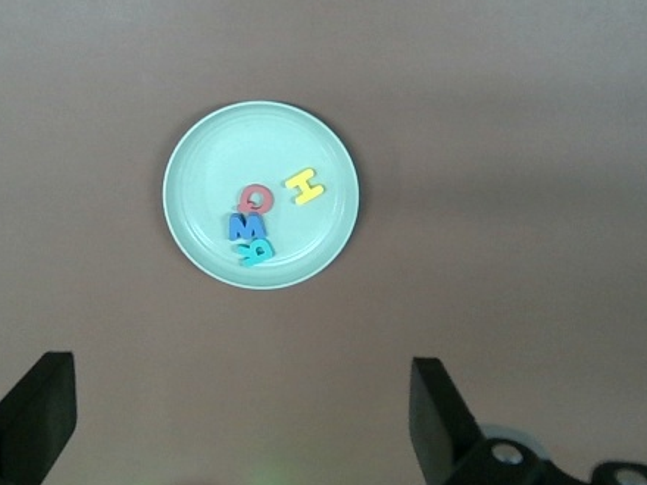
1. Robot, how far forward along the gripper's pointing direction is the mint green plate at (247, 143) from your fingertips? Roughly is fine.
432 mm.
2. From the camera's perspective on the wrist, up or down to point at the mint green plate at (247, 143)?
Up.
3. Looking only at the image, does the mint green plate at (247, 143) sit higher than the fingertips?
Yes.
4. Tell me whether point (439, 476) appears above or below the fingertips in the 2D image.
Below.
